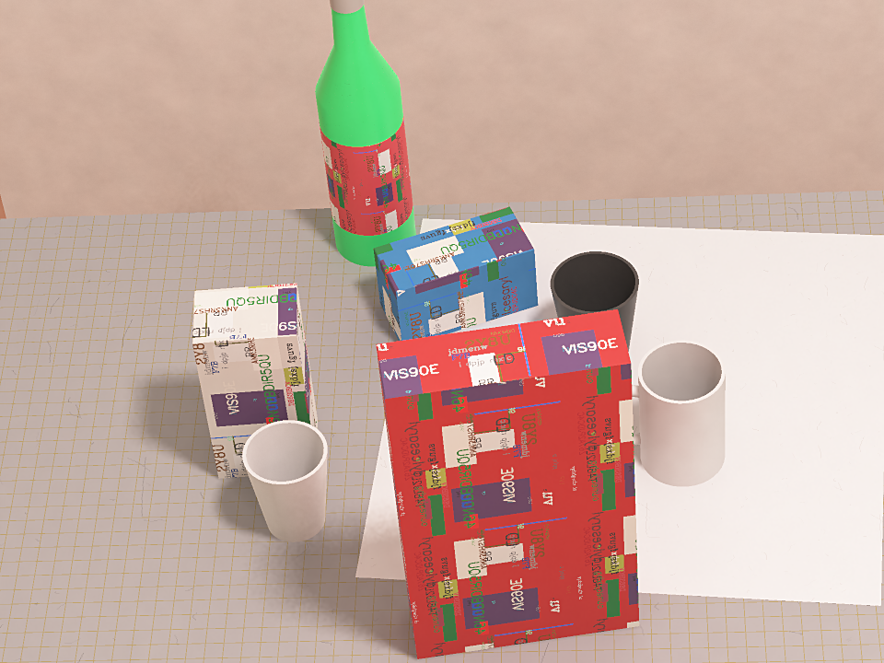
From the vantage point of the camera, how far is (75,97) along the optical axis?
2.900 meters

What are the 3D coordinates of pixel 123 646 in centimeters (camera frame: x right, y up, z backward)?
(-26.2, -26.0, -227.9)

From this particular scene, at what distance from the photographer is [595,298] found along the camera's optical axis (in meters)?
2.459

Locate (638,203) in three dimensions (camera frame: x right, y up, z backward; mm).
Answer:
(185, 121, -2604)

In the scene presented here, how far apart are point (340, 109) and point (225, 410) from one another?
0.296 metres

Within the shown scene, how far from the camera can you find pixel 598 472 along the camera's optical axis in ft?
6.932

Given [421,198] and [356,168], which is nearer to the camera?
[356,168]

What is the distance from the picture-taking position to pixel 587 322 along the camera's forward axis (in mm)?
2061

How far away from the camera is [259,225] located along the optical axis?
2.619 meters

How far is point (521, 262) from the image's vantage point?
247.2 centimetres

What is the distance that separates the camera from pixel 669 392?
2.372m

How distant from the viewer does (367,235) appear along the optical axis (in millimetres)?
2540

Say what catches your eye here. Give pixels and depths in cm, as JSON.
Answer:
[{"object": "mug", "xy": [681, 412], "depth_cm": 228.9}, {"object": "box", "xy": [457, 275], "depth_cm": 245.4}]

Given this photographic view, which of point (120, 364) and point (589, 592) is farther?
point (120, 364)

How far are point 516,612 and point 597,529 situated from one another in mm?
113

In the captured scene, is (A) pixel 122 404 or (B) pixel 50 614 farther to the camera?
(A) pixel 122 404

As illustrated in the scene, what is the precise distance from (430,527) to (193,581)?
0.282 m
